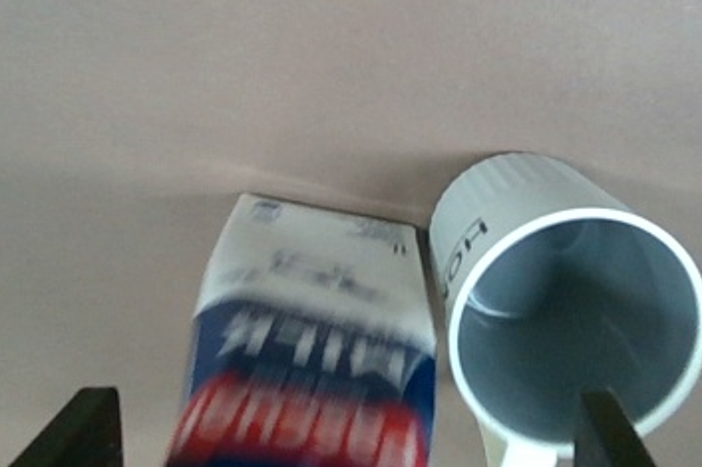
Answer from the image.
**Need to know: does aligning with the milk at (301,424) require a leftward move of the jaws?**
Yes.

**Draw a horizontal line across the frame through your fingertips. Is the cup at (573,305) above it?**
Yes.

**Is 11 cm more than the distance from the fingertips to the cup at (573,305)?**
No.

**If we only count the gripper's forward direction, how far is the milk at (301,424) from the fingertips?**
19 mm.

